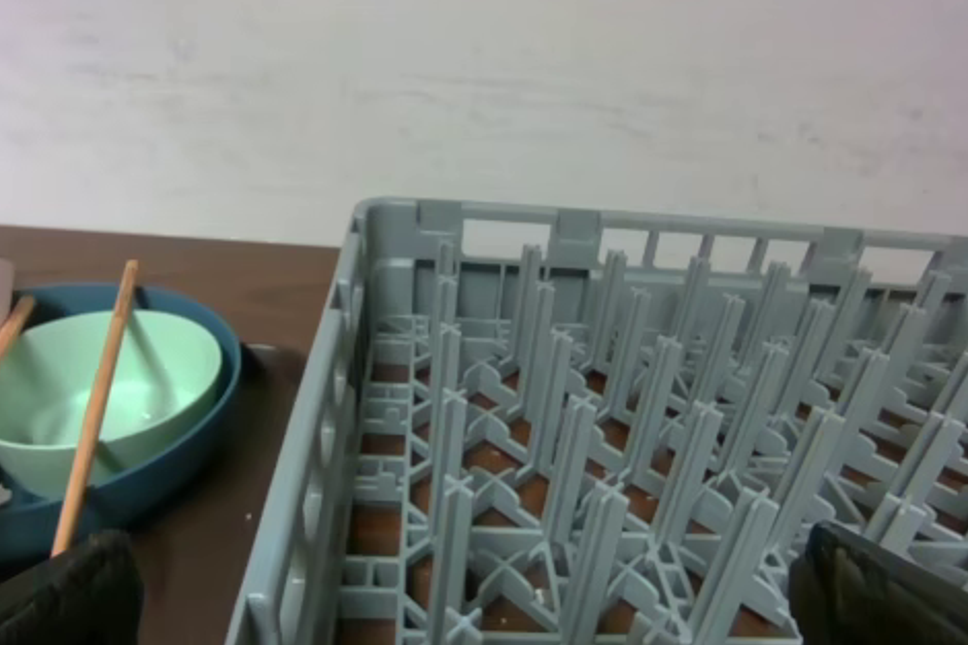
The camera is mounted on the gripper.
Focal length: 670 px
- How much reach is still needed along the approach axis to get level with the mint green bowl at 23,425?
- 0.221 m
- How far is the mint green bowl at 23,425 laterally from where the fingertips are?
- left 0.225 m
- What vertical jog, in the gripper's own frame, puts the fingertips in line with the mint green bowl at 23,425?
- down 0.111 m
